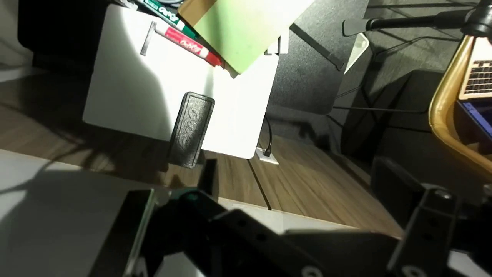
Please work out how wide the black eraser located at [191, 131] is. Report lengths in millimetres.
52
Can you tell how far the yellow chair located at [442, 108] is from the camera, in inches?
35.9
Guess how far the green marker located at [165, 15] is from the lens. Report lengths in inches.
18.0
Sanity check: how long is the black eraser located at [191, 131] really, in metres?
0.126
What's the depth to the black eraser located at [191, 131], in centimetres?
47.9
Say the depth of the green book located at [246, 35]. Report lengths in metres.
0.462
